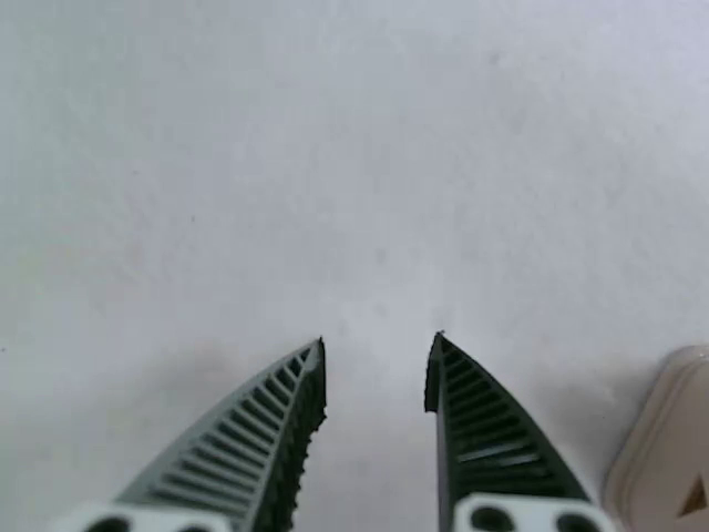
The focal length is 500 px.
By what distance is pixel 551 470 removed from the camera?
0.270 feet

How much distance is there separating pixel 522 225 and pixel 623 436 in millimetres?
75

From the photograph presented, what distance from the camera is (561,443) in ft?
0.526

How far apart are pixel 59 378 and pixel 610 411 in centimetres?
17.0

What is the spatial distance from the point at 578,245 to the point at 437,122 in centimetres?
6.1

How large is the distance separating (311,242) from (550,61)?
0.098m

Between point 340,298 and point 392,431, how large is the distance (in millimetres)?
44

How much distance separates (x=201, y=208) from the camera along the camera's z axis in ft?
0.502

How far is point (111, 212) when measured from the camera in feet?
0.494

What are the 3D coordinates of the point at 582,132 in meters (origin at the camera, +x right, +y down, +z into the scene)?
(0.075, -0.044, 0.165)

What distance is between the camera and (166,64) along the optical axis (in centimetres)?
15.4

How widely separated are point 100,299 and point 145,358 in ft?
0.072

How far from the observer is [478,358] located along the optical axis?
0.159m

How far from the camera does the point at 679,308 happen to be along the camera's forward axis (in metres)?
0.166

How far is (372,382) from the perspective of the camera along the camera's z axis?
6.13 inches

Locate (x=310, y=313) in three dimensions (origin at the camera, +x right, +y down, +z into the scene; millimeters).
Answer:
(-13, 15, 155)

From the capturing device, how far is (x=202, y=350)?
0.151 m

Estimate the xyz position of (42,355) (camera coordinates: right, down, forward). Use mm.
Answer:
(-91, 26, 147)
